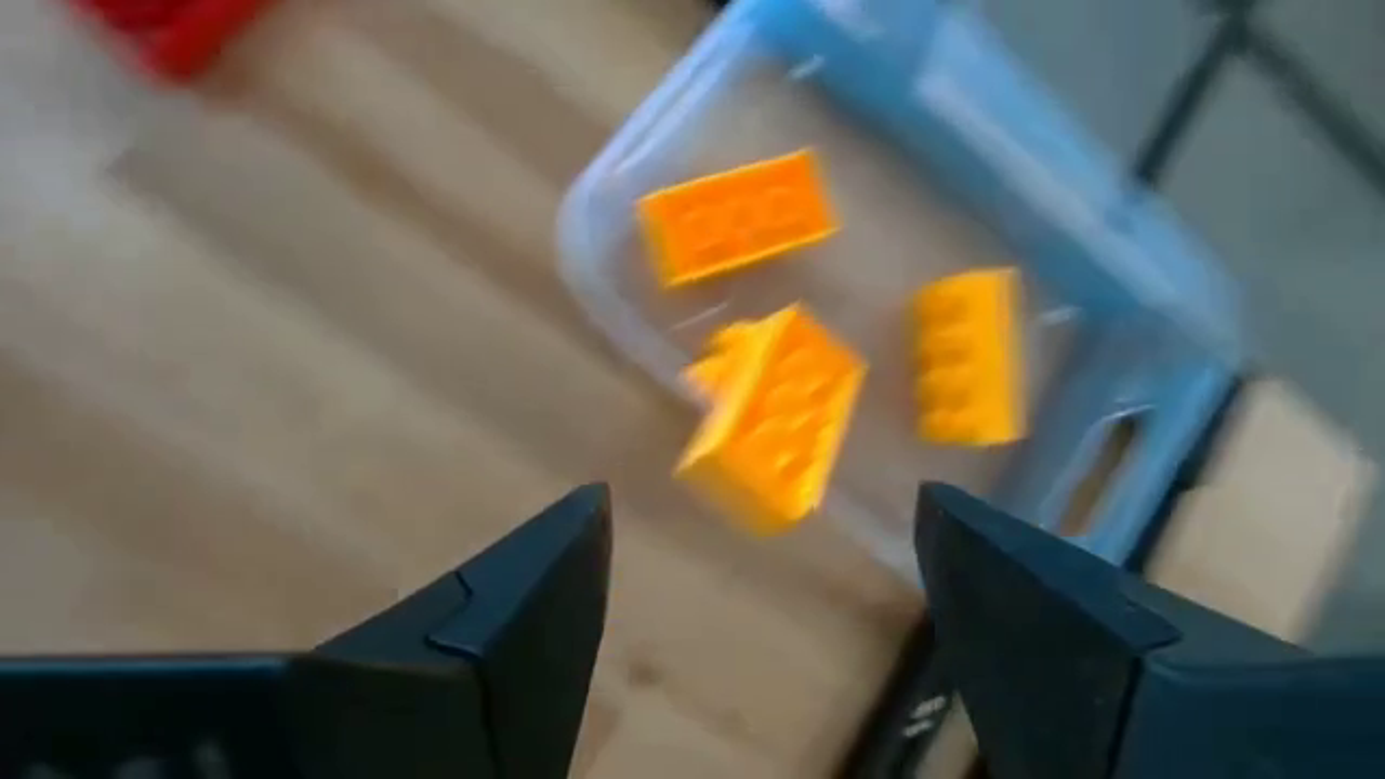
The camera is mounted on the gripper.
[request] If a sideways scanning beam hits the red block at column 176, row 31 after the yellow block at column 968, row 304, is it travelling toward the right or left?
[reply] Left.
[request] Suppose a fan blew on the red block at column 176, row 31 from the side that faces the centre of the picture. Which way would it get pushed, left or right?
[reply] Left.
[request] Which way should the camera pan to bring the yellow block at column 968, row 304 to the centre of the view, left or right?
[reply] Right.
